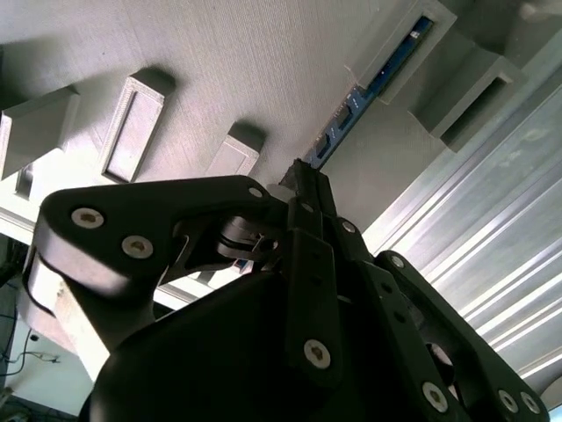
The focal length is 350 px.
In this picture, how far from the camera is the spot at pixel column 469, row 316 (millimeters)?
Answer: Maybe 228 millimeters.
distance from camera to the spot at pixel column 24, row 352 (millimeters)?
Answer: Its depth is about 1575 millimeters.
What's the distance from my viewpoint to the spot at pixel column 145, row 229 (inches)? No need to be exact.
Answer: 3 inches.
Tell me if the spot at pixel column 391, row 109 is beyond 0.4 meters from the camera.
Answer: No
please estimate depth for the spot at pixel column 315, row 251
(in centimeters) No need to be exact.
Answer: Estimated at 10 centimeters.
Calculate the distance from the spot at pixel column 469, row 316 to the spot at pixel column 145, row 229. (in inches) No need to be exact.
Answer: Straight line: 9 inches.
